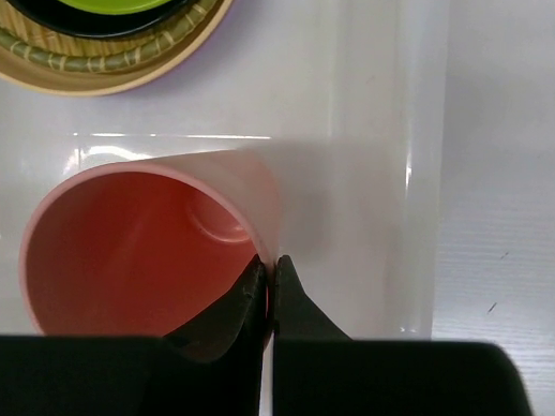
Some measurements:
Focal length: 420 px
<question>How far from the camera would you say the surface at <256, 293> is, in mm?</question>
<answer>107 millimeters.</answer>
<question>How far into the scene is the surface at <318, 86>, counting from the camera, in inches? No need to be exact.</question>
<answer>Roughly 11 inches from the viewpoint.</answer>
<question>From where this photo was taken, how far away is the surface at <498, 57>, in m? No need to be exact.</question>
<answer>Approximately 0.25 meters.</answer>
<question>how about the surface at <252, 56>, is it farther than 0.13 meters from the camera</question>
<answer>Yep</answer>
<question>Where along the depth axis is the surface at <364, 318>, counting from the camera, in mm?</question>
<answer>Looks like 287 millimeters.</answer>
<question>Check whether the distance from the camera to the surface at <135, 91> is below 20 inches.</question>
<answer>Yep</answer>
